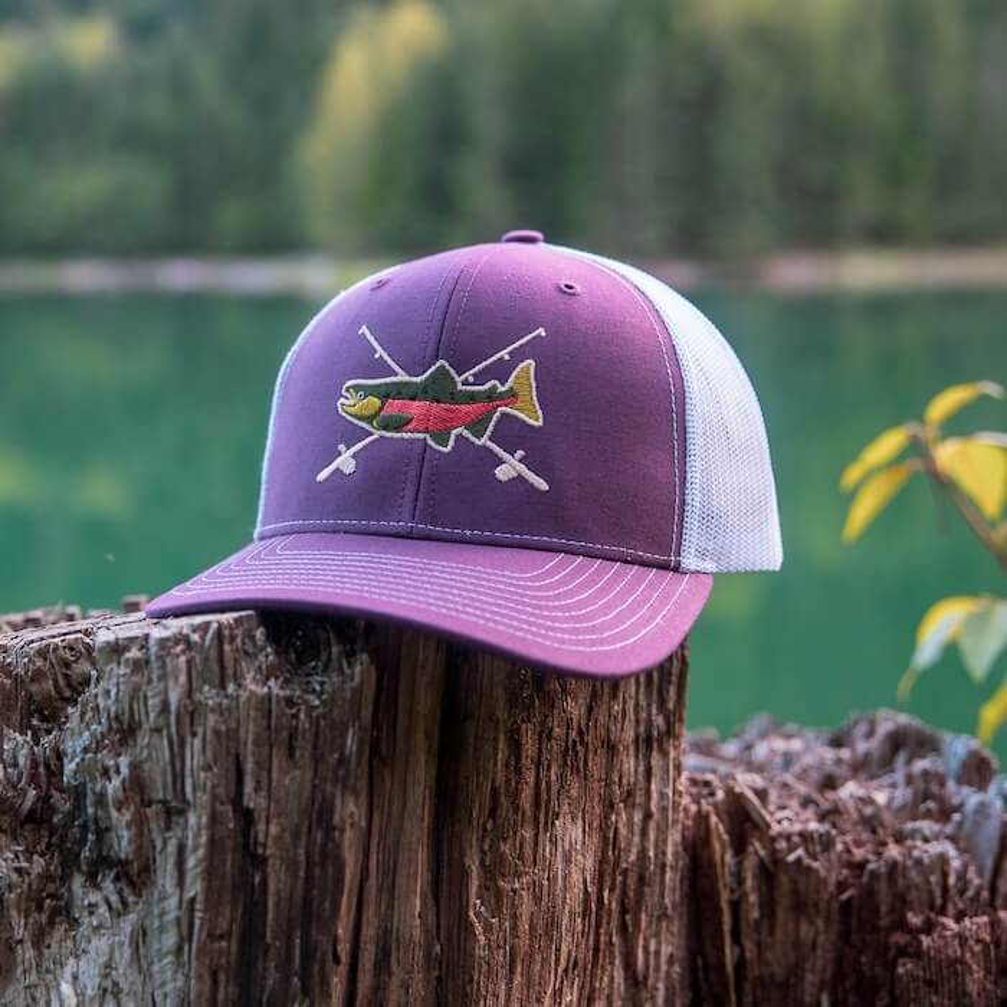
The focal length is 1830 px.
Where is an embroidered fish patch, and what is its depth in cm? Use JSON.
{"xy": [442, 409], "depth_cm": 64.7}
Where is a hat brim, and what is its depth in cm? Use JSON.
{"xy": [466, 597], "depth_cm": 59.2}
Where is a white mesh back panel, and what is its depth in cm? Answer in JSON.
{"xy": [715, 442], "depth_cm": 67.3}
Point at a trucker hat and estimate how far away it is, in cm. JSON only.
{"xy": [509, 463], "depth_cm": 63.7}
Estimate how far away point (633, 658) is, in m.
0.591
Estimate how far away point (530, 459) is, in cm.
64.0
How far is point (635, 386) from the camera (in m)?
0.664
